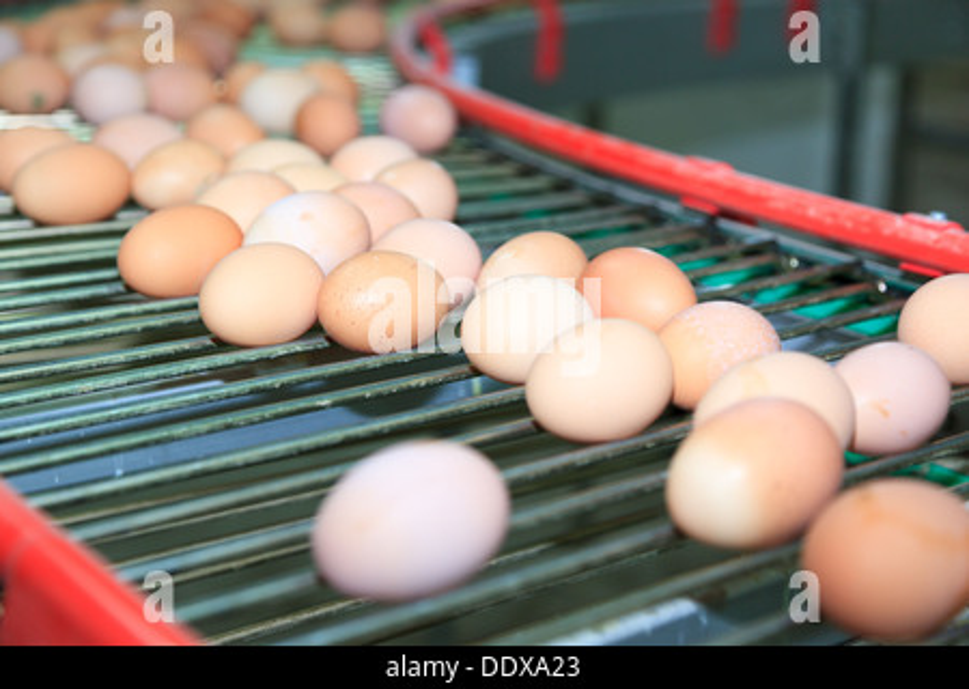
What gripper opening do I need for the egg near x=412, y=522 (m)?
About 0.042 meters.

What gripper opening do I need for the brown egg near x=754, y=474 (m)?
About 0.040 meters.

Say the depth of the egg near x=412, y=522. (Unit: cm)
Roughly 44.5 centimeters from the viewpoint.

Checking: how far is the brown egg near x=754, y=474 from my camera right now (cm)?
46.2 centimeters or so.

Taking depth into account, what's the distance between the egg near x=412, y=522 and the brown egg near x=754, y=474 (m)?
~0.096 meters

